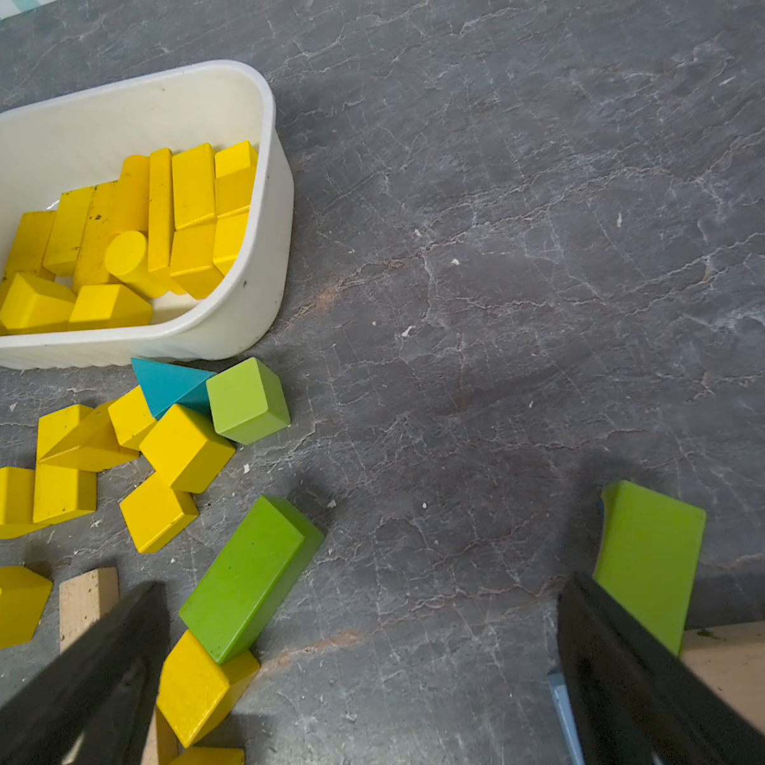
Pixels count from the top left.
lateral correction for the green slab at x=233, y=604: Left
the green slab at x=233, y=604 forward offset from fingertips along the gripper's pointing direction: 6.4 cm
